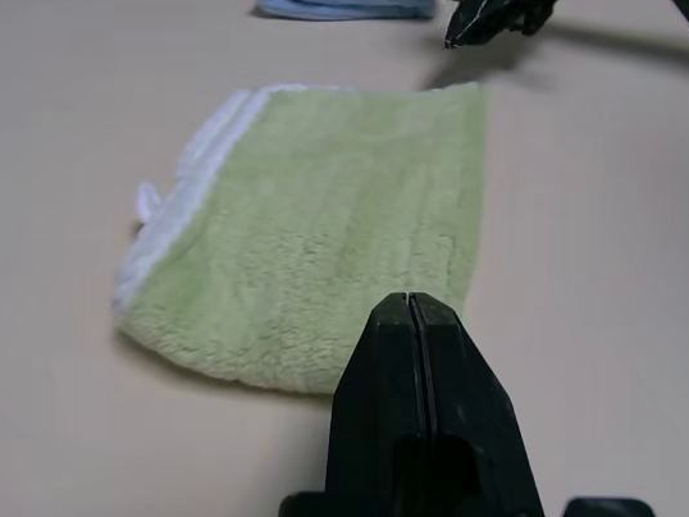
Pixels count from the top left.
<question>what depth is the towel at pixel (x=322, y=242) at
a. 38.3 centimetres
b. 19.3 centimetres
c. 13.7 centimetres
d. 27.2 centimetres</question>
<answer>b.</answer>
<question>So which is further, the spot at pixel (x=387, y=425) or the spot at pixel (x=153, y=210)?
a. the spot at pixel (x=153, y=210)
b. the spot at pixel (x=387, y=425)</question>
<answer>a.</answer>
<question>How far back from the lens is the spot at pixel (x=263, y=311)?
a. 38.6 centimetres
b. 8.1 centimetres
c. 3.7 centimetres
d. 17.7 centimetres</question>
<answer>d.</answer>
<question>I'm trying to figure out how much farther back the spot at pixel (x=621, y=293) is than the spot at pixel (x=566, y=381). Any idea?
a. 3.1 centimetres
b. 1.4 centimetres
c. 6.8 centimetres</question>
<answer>a.</answer>
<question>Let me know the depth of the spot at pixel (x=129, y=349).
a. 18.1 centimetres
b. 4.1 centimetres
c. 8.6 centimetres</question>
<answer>a.</answer>
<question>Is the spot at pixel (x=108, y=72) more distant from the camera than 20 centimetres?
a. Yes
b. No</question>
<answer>a.</answer>
